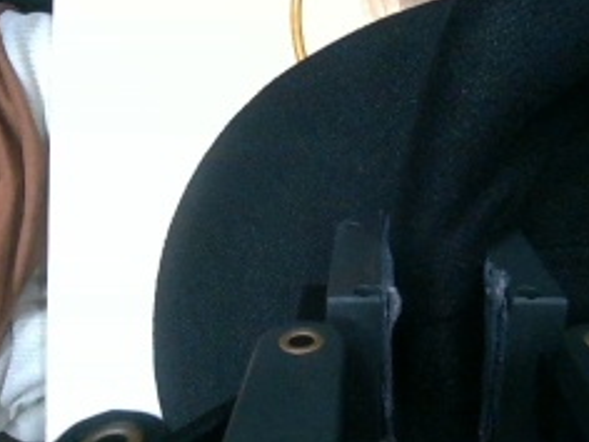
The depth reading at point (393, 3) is 42.6 cm.
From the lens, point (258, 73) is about 41.4 cm away.
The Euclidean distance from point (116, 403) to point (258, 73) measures 25.0 cm.
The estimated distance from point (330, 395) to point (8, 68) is 45.1 cm.
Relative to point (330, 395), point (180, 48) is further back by 35.5 cm.
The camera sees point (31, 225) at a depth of 41.9 cm.
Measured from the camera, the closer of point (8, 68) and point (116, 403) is point (116, 403).
